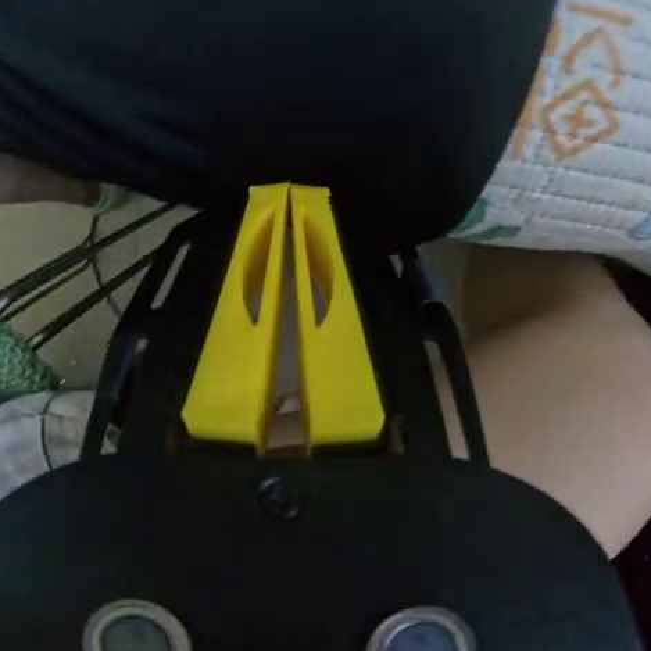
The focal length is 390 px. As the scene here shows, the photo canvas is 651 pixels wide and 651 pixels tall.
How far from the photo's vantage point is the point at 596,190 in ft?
0.426

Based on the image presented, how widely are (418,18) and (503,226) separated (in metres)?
0.098

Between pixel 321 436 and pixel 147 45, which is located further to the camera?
pixel 147 45

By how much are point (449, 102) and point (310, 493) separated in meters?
0.124

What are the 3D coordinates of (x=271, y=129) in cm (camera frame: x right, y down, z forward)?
(-2.0, -7.4, 13.4)

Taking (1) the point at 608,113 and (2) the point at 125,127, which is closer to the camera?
(1) the point at 608,113

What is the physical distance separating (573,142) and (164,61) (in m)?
0.162

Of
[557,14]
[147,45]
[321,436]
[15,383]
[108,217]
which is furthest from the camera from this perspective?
[108,217]

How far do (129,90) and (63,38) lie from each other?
1.67 inches

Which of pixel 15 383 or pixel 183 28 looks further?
pixel 15 383

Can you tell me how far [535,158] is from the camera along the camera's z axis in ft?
0.412

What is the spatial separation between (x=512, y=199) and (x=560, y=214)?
24 mm

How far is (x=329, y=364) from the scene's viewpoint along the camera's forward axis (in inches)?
2.92

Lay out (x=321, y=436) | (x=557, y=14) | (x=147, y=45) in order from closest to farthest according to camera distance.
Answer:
(x=321, y=436) < (x=557, y=14) < (x=147, y=45)

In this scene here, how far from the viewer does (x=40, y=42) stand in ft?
0.361

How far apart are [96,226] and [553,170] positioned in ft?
2.601

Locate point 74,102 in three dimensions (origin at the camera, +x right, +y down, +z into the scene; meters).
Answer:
(-0.115, -0.094, 0.131)

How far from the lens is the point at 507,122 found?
117mm

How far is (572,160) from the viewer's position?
0.123 m

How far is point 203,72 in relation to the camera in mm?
120

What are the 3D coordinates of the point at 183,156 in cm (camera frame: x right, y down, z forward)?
(-6.3, -7.3, 15.3)

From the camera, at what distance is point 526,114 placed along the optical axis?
113 millimetres

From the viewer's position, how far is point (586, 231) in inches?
5.88
